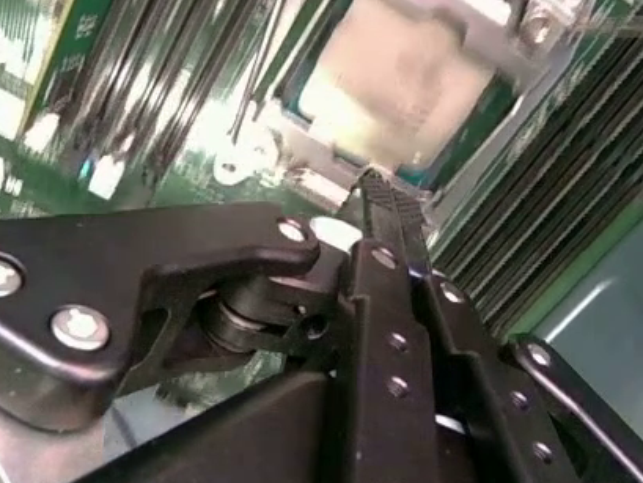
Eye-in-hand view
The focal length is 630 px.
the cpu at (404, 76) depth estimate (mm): 170
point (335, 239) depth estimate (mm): 133
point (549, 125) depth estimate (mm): 182
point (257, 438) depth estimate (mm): 72
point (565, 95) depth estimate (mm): 178
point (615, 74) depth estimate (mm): 175
